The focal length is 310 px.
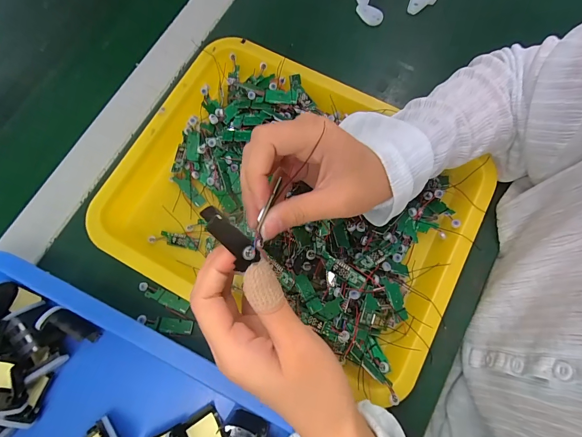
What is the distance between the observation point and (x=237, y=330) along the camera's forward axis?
0.554 feet

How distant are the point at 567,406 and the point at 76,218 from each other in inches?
17.29

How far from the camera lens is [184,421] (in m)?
0.272

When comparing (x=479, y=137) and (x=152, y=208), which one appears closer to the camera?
(x=479, y=137)

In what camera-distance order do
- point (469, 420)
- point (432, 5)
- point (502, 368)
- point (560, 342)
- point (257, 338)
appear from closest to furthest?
point (257, 338) < point (560, 342) < point (502, 368) < point (469, 420) < point (432, 5)

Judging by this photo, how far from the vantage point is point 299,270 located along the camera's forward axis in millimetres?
284

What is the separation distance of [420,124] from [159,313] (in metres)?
0.287

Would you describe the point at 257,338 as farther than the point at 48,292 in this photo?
No

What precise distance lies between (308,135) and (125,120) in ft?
0.886

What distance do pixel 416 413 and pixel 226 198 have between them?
0.841 feet

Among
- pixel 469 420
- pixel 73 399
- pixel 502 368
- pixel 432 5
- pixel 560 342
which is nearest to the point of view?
pixel 560 342

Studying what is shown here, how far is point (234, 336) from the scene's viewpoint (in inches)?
6.47

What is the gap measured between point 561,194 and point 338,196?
0.181m

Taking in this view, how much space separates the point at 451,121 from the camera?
0.246m

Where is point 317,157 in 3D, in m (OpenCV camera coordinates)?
(0.016, -0.036, 0.182)

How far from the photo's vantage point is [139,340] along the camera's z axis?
10.24 inches

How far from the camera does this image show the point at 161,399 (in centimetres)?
28.8

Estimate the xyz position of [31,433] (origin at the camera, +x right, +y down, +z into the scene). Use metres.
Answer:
(-0.223, 0.185, 0.270)

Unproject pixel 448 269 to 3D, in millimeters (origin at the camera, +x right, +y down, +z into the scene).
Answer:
(141, 46, 279)

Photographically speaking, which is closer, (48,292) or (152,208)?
(48,292)

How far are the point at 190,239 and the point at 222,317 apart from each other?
0.523 ft

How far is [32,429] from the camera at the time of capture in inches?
10.64

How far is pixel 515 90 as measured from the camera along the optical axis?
26.3 centimetres
